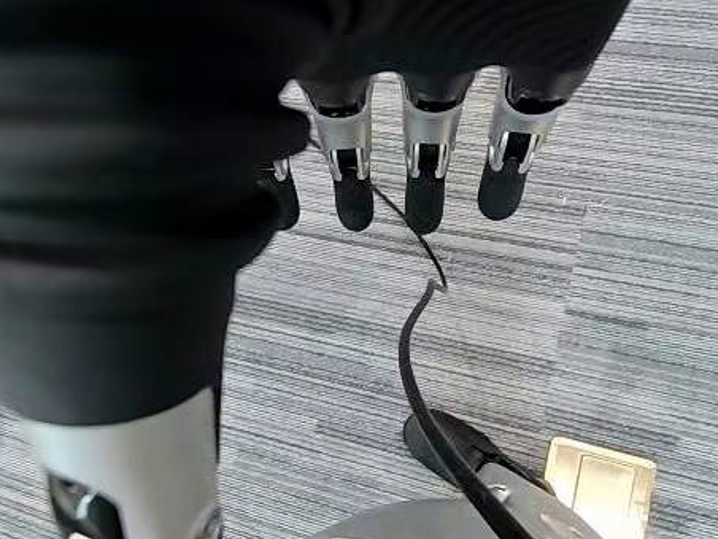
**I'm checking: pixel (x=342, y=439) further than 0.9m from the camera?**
no

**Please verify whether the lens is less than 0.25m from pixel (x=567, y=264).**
no

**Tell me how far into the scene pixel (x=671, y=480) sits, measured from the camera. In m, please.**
0.504

